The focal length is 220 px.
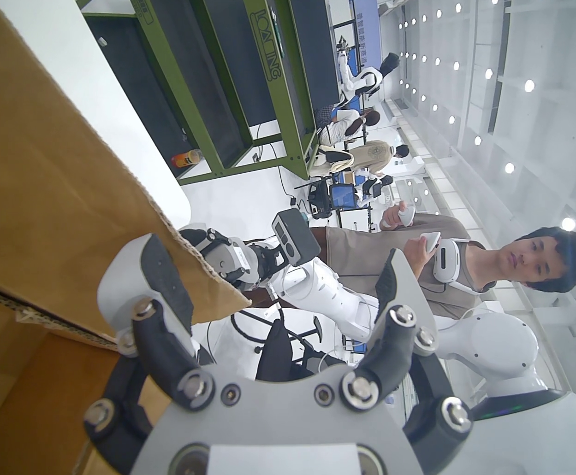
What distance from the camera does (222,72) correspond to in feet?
2.970

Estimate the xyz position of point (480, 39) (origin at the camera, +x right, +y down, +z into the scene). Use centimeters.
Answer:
(360.0, -370.3, 376.6)

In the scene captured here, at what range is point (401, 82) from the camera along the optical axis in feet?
19.277

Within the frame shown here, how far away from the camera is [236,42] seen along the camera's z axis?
2.867 feet

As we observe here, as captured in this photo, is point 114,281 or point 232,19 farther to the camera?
point 232,19

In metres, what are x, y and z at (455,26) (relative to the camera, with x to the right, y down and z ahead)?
(3.435, -4.331, 4.158)

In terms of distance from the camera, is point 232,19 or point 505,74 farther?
point 505,74

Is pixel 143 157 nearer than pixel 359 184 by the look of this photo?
Yes

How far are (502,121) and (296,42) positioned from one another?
5.262 meters

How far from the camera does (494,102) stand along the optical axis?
3945 mm

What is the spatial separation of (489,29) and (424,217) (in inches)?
214.68

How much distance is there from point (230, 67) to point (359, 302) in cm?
106.1

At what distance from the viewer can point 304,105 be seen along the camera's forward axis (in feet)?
3.042

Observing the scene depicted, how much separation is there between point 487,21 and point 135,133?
20.193ft

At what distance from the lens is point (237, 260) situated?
28.6 cm

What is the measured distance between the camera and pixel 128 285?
7.5cm

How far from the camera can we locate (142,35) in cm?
87.2

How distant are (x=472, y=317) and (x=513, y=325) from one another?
0.075 m

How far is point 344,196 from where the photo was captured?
126.36 inches

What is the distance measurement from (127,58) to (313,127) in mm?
836

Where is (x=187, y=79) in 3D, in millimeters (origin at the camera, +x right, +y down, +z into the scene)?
(-345, -540, 723)

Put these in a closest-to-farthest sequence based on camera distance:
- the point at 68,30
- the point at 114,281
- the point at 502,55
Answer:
1. the point at 114,281
2. the point at 68,30
3. the point at 502,55

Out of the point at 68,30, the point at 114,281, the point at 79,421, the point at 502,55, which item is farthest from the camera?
the point at 502,55
